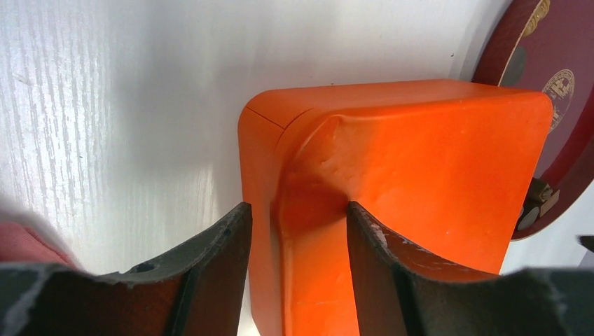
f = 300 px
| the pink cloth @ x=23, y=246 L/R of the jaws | left |
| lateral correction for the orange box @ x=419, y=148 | right by 2.4 inches |
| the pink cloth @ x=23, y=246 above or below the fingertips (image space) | below |
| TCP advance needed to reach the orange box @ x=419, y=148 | 0.8 inches |
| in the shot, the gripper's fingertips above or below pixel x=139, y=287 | above |
